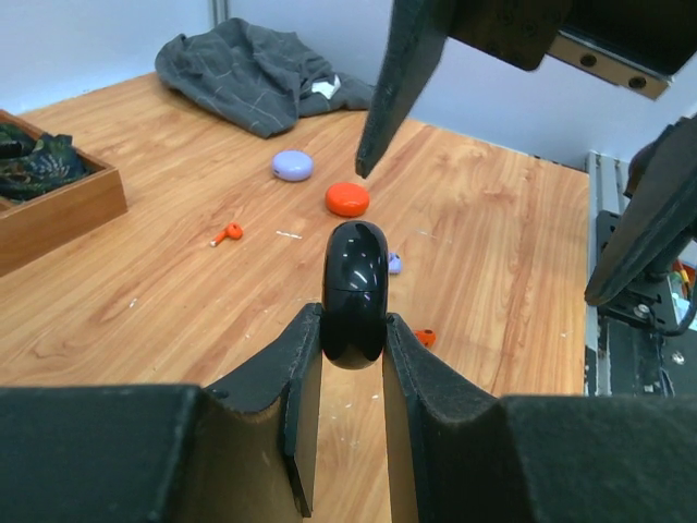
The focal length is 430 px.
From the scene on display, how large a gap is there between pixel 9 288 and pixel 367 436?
0.30 metres

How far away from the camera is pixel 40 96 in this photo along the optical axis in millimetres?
576

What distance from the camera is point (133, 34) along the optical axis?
2.211ft

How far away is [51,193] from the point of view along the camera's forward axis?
13.81 inches

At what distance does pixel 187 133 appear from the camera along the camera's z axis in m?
0.56

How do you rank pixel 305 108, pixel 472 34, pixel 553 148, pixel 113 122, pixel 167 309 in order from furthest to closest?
pixel 553 148 → pixel 305 108 → pixel 113 122 → pixel 167 309 → pixel 472 34

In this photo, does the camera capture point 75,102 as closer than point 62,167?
No

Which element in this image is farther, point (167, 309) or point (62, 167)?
point (62, 167)

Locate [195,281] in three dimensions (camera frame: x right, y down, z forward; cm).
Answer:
(-13.8, 1.4, 36.6)

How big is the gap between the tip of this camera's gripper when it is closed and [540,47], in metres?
0.12

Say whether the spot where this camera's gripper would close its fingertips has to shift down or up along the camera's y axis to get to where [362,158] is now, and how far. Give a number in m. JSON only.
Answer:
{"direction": "up", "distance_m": 0.056}

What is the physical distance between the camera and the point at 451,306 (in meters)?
0.39

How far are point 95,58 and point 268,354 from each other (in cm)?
72.6

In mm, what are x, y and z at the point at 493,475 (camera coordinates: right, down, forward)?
(13, 20, 39)

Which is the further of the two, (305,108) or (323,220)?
(305,108)

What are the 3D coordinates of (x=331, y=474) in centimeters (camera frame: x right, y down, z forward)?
(-1.5, 12.9, 26.1)

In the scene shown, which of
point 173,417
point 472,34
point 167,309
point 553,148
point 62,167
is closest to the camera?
point 173,417

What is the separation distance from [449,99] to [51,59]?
1.988 ft

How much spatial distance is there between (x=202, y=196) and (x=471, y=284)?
11.69 inches

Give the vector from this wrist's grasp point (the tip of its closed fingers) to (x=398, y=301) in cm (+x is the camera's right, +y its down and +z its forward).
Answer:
(3.9, 1.4, 23.3)

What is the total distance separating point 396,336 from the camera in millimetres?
116

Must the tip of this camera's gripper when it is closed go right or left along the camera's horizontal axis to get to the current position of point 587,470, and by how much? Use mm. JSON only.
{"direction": "right", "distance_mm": 17}

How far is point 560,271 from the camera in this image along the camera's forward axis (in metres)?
0.45

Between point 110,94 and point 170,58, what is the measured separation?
0.10 metres

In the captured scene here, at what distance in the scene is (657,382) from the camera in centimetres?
34.8

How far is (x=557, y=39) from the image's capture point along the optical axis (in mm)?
163

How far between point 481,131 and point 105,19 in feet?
2.05
